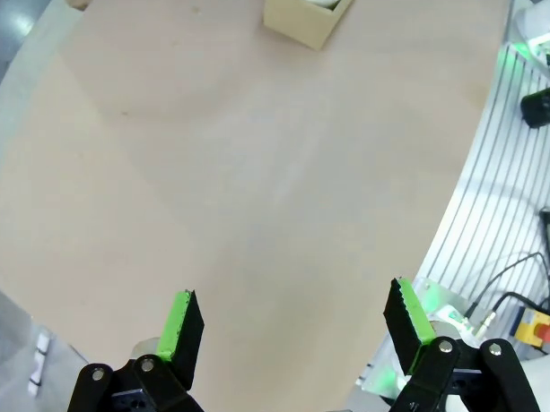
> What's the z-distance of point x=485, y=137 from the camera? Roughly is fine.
Approx. 50cm
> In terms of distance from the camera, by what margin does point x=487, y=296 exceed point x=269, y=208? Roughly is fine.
Approx. 7cm
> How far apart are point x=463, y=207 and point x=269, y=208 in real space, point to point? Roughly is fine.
Approx. 33cm
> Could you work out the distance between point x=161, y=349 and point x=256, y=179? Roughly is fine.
Approx. 32cm
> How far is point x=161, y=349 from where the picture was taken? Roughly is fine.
Approx. 10cm
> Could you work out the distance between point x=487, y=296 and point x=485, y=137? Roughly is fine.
Approx. 29cm
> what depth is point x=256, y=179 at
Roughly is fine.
Approx. 41cm
